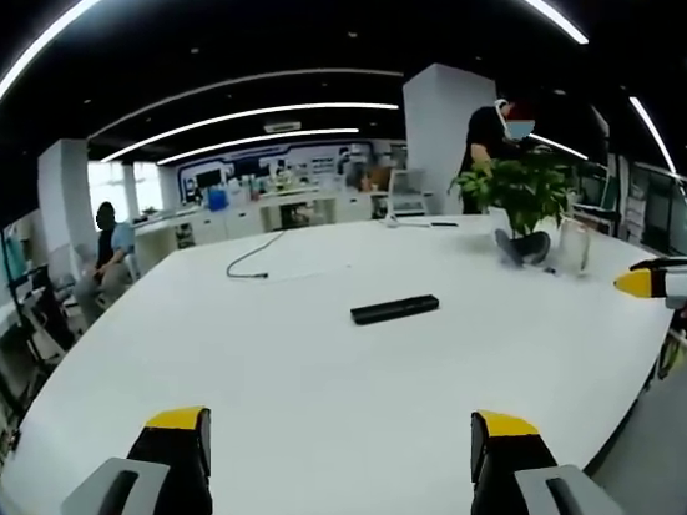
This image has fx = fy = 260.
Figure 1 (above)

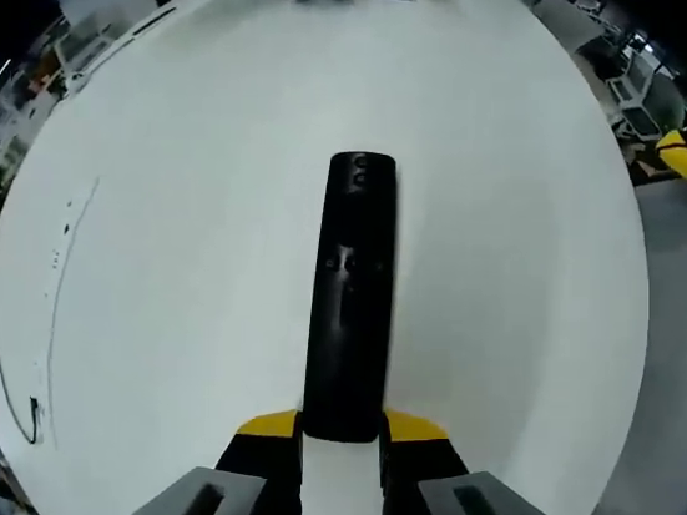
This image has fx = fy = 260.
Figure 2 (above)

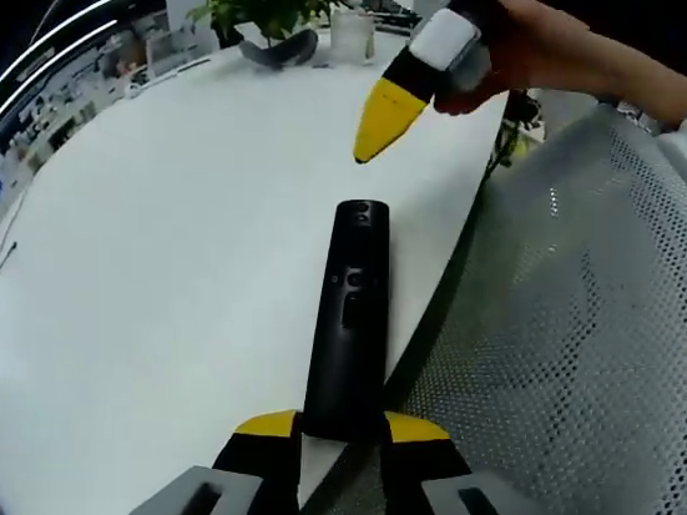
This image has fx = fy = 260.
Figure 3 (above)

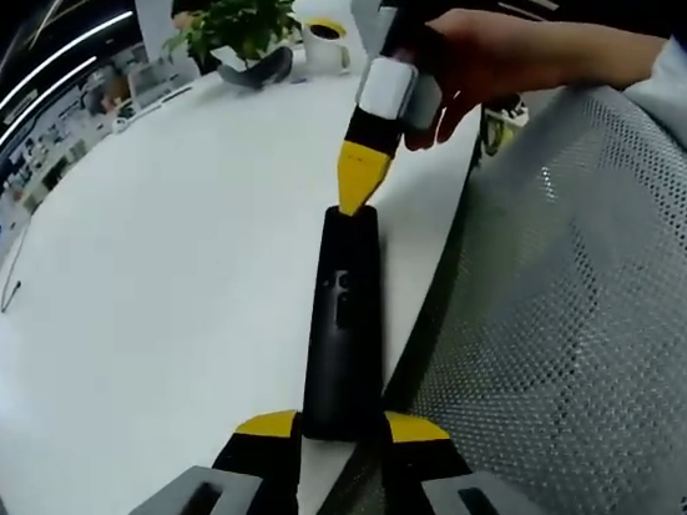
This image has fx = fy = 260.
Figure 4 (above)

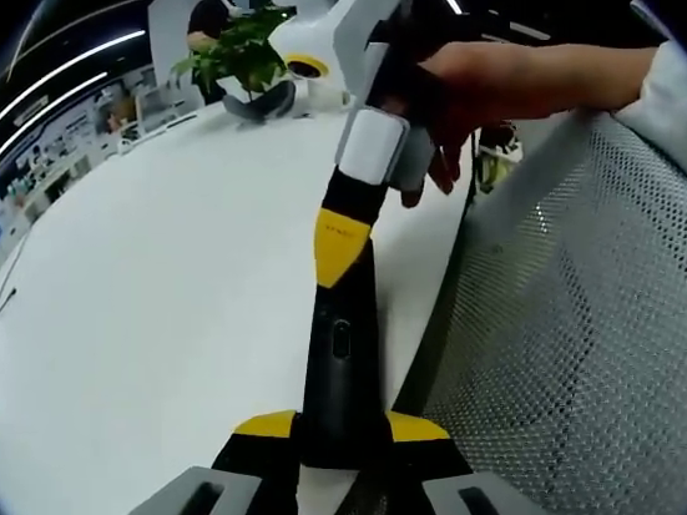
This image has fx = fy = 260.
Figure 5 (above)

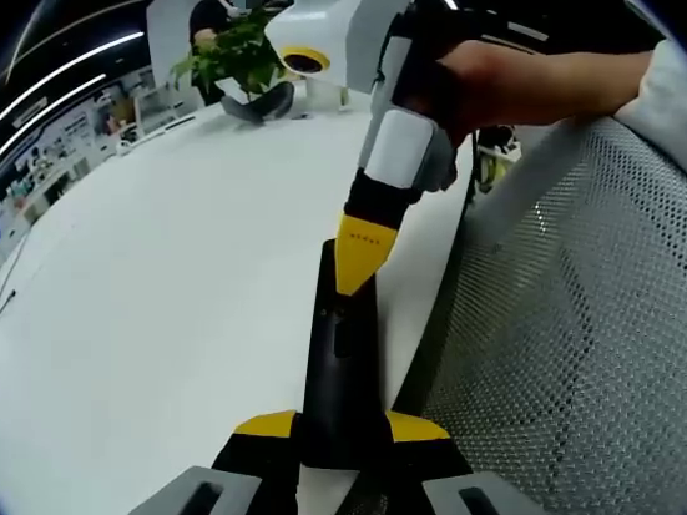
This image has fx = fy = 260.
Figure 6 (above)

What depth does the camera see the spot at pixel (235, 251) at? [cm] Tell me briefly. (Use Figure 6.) Close to 21.7 cm.
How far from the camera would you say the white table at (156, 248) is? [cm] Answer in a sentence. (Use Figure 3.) It's about 18.1 cm away.
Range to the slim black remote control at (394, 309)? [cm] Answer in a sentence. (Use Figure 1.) The camera is 41.9 cm from the slim black remote control at (394, 309).
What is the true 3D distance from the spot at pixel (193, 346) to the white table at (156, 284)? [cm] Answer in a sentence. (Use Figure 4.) It comes to 7.5 cm.
